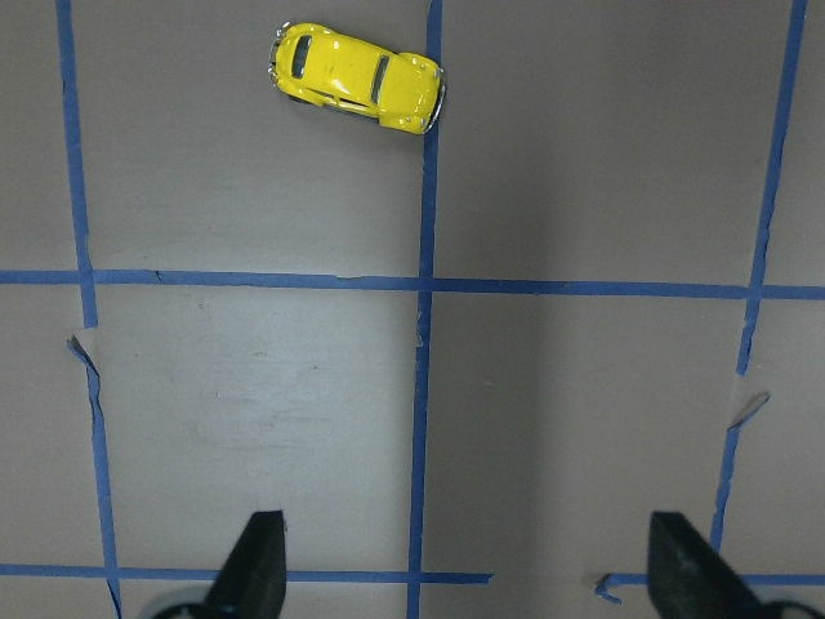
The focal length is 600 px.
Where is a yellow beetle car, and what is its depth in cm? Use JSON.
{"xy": [322, 67], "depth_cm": 37.9}
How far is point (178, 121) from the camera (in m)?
0.405
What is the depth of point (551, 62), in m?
0.402
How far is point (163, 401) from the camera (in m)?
0.448
